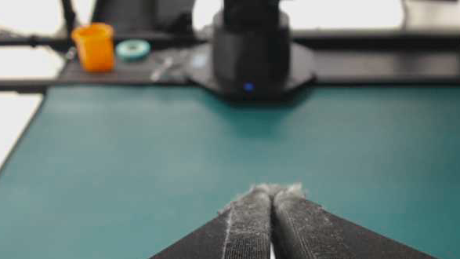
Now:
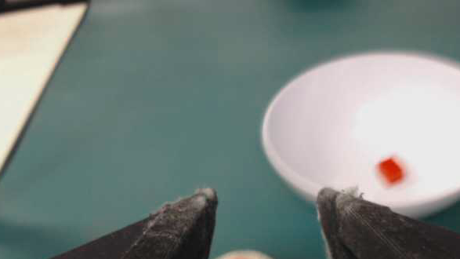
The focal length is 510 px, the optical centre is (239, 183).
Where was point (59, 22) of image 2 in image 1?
[14, 110]
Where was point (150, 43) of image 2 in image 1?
[99, 147]
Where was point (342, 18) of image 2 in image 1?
[270, 147]
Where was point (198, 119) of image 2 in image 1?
[137, 231]
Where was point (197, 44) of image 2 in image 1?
[143, 154]
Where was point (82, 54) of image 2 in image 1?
[35, 149]
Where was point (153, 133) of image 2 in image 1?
[96, 240]
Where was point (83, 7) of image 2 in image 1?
[38, 99]
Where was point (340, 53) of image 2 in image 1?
[265, 182]
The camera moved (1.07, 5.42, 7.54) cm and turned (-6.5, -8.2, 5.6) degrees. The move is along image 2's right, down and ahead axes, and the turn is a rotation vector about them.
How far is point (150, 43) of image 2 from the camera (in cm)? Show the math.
Same point in image 1: (99, 147)
Lens distortion: small
With the camera's turn undone = (99, 147) rotated by (6.5, 8.2, -5.6) degrees = (168, 100)
Shift in y = 100 - 43 = 57 px
Pixels from centre = 100 - 183 = -83 px
Depth = (focal length * move down - pixels from centre * move ahead) / shift = (510 * 5.42 - (-83) * 7.54) / 57 = (2764.2 - (-625.82)) / 57 = 3390.02 / 57 = 59.5 cm
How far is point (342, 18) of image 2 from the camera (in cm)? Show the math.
Same point in image 1: (270, 147)
Lens distortion: small
With the camera's turn undone = (270, 147) rotated by (6.5, 8.2, -5.6) degrees = (339, 80)
Shift in y = 80 - 18 = 62 px
Pixels from centre = 80 - 183 = -103 px
Depth = (focal length * move down - pixels from centre * move ahead) / shift = (510 * 5.42 - (-103) * 7.54) / 62 = (2764.2 - (-776.62)) / 62 = 3540.82 / 62 = 57.1 cm
